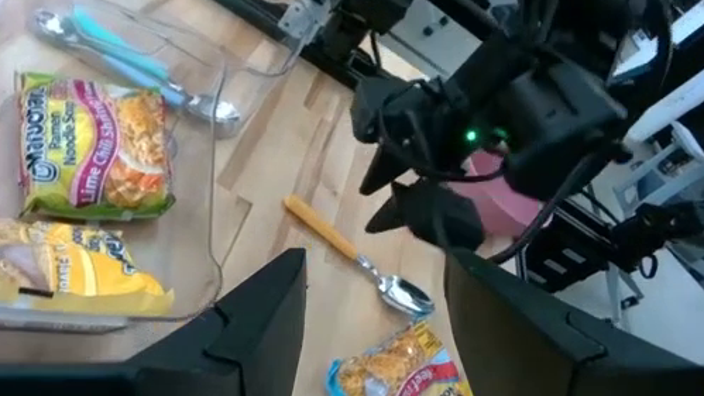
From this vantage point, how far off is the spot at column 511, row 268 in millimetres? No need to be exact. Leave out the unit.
636
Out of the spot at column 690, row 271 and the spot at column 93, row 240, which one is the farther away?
spot at column 690, row 271
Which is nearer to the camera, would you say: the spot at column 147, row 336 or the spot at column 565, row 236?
spot at column 147, row 336
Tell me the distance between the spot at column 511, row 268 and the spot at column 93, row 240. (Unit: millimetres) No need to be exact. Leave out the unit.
525
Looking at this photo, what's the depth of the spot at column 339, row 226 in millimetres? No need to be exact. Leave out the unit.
501
